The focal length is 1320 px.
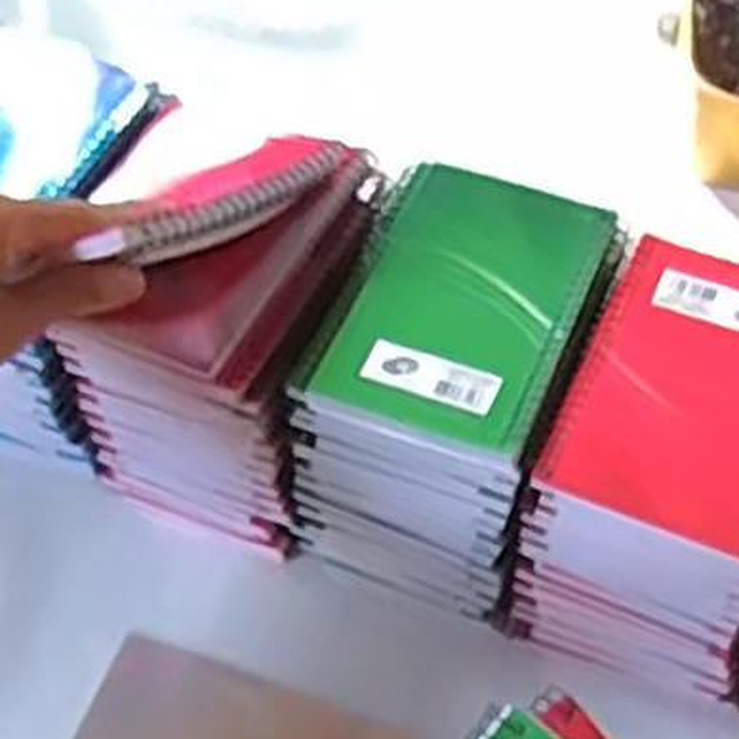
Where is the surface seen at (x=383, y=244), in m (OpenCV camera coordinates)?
(0.005, -0.050, 0.535)

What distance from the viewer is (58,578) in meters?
0.600

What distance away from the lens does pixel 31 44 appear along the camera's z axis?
81.8 cm

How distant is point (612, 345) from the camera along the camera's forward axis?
50.6 cm

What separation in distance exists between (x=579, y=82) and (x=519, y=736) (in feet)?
1.651

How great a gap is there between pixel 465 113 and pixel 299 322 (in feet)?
0.969

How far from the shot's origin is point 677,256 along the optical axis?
20.95 inches

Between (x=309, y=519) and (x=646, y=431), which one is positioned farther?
(x=309, y=519)

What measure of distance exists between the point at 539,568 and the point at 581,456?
8.4 centimetres

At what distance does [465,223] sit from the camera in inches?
21.04

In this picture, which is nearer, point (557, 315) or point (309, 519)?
point (557, 315)

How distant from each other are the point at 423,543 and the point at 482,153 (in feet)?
0.960

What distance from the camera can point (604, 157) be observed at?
0.747 meters

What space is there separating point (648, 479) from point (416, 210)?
0.486 feet

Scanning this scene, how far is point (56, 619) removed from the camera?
58.8cm

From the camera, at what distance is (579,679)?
56.9 centimetres

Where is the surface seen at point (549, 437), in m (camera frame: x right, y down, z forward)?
(0.065, 0.025, 0.481)

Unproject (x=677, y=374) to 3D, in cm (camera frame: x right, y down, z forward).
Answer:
(11.5, 0.2, 50.0)

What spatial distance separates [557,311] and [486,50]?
0.340 metres

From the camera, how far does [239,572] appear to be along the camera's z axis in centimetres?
59.5
